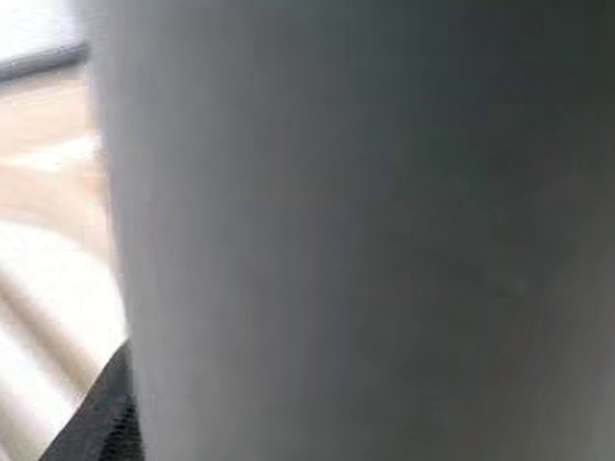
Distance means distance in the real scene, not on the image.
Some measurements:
How far is the spot at (475,117) from the spot at (425,111)? 3 mm
How far does the camera sit from the spot at (451,241)? 46 mm
From where this photo was taken, how far away is the spot at (398,99)? 42 mm
How far does the spot at (451,241) sit from the spot at (585,106)? 12 mm
